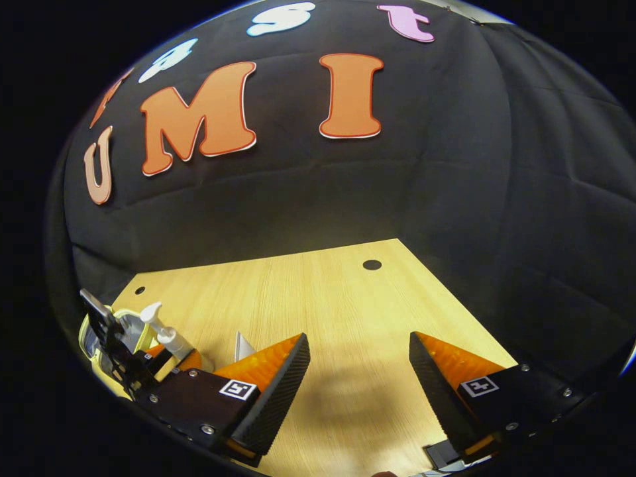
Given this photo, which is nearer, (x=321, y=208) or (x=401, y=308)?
(x=401, y=308)

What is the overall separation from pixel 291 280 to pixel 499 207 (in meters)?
0.656

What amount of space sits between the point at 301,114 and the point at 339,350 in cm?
58.2

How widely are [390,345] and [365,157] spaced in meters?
0.509

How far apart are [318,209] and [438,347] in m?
0.528

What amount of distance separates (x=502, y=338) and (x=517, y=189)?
2.059 ft

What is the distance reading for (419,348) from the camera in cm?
11.3

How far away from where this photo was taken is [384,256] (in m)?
0.599

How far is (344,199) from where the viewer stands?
0.589 m

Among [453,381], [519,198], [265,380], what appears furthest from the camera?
[519,198]

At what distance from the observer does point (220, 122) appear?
0.409m

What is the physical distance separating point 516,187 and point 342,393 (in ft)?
2.340

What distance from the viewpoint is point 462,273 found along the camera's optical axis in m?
0.621

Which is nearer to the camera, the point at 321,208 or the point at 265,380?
the point at 265,380

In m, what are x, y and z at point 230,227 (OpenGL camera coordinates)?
(-0.260, 0.037, -0.587)

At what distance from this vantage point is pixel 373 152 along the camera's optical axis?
51.6cm

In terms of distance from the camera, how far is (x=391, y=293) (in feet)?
1.474

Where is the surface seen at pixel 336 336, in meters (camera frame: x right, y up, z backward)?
(0.028, -0.209, -0.357)

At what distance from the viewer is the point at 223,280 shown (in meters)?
0.575

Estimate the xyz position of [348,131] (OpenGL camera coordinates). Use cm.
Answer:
(6.7, 31.1, -47.5)

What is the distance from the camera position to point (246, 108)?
40.4 cm

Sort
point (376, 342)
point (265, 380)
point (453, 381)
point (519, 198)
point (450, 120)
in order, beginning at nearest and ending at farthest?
point (453, 381) → point (265, 380) → point (376, 342) → point (519, 198) → point (450, 120)

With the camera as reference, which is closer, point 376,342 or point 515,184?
point 376,342
